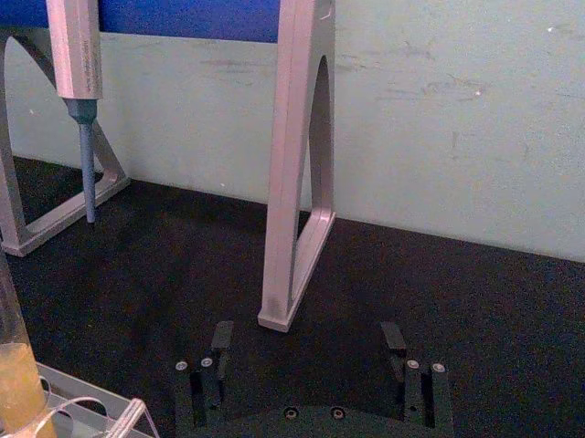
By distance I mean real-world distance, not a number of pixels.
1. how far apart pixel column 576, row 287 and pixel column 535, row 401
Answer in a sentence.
Pixel column 576, row 287 and pixel column 535, row 401 are 0.144 m apart.
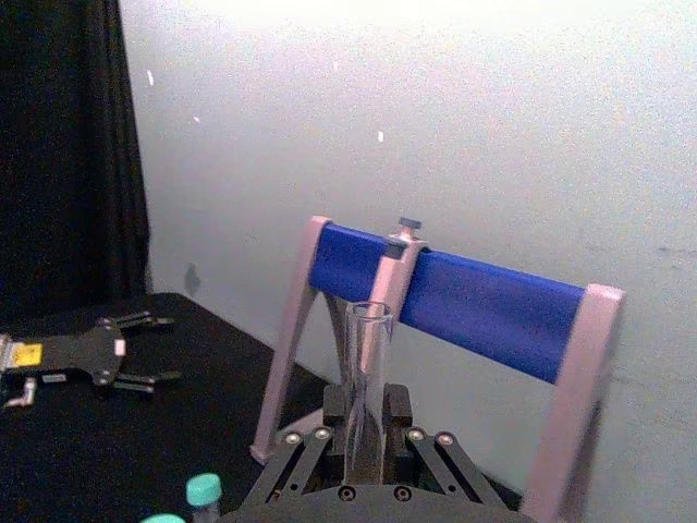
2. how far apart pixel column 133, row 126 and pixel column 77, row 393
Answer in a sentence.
Pixel column 133, row 126 and pixel column 77, row 393 are 0.618 m apart.
